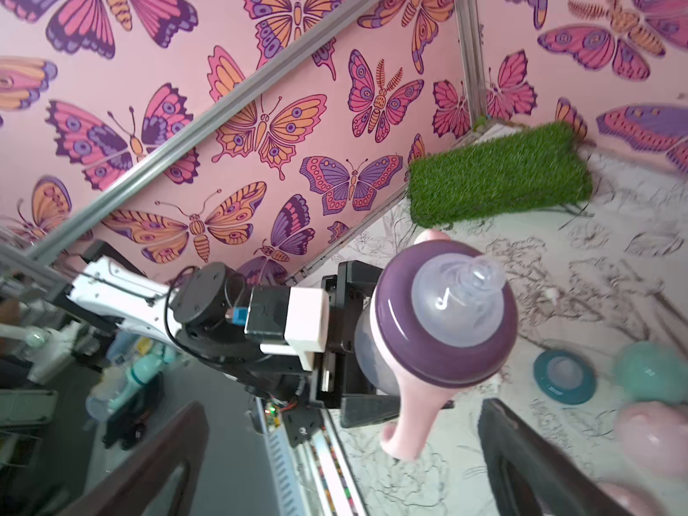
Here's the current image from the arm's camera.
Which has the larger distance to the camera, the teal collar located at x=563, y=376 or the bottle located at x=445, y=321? It would be the teal collar.
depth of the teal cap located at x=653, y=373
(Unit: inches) Roughly 13.5 in.
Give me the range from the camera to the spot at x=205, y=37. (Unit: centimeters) The camera is 50.1 cm from the spot at x=205, y=37.
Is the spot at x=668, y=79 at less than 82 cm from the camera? yes
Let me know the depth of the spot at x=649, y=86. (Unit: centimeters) 48.4 cm.
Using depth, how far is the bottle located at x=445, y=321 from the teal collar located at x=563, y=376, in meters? About 0.388 m.
